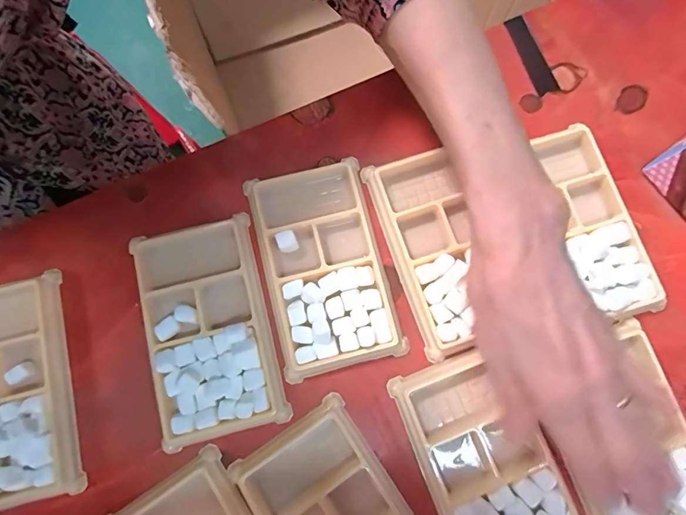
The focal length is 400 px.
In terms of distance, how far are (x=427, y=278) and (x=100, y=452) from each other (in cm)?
23.0

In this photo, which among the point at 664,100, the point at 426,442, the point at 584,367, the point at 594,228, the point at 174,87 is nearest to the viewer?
the point at 584,367

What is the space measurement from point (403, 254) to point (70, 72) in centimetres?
35.4

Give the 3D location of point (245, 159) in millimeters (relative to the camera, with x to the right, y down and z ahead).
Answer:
(-69, -69, 286)

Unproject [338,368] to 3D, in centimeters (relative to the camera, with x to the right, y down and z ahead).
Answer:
(-0.3, 7.2, 25.9)

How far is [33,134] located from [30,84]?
0.138ft

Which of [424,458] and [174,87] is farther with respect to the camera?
[174,87]

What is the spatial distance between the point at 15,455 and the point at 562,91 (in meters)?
0.43

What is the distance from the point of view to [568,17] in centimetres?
31.4

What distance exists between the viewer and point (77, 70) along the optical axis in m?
0.38

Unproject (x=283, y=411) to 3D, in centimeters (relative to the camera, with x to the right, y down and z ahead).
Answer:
(-3.7, 9.5, 24.8)

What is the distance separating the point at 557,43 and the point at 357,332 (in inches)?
10.65

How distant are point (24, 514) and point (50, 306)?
123 millimetres

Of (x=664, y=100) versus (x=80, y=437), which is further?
(x=664, y=100)

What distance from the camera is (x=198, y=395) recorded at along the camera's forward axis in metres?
0.24

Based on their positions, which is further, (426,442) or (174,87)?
(174,87)

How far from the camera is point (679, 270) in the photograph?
276 mm

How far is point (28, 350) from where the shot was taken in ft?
0.84

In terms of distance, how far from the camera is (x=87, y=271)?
0.875 feet

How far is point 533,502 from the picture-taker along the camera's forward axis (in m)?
0.24

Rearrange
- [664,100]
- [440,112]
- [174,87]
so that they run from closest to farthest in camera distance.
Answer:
[440,112], [664,100], [174,87]

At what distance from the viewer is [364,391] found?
25.6cm

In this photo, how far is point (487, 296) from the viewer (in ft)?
0.68
